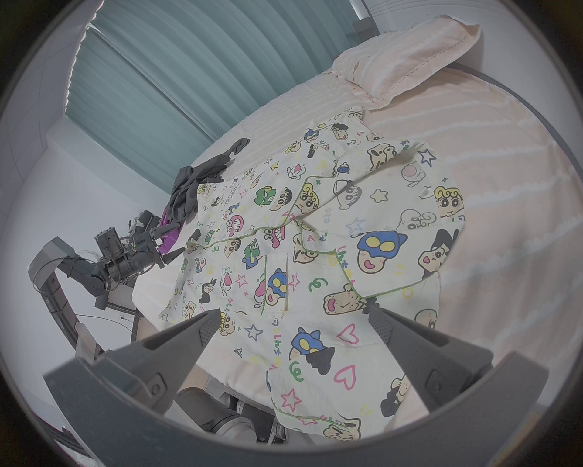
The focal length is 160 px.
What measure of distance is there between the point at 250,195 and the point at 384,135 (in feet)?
1.02

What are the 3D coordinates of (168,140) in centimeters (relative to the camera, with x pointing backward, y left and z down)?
(-140.8, 146.4, -111.2)

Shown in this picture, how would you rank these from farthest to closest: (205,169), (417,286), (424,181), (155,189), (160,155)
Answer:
(155,189) > (160,155) > (205,169) > (424,181) > (417,286)

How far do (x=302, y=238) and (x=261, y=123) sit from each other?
0.73m

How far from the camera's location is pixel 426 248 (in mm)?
120

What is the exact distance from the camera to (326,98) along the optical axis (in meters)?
0.43

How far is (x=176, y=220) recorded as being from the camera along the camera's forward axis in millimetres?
526

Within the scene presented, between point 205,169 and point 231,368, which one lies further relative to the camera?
point 205,169

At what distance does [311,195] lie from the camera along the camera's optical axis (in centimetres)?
24.1

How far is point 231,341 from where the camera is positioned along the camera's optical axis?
0.688 feet

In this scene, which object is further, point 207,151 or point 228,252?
point 207,151

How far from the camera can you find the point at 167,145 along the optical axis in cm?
146.3

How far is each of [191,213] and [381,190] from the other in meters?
0.68

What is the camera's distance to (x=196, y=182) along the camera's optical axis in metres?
0.52

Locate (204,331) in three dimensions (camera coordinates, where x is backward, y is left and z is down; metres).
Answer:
(-0.071, 0.047, 0.053)

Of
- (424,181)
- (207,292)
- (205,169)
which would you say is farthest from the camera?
(205,169)

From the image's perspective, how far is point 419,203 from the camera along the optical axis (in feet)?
0.51

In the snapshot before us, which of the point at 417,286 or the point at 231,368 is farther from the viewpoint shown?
the point at 231,368

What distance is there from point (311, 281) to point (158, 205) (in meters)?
2.96

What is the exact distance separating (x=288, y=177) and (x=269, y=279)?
0.663ft

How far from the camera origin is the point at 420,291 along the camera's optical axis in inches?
4.62

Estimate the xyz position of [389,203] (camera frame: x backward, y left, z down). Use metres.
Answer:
(-0.174, -0.122, -0.036)

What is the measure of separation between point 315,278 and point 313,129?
355 millimetres
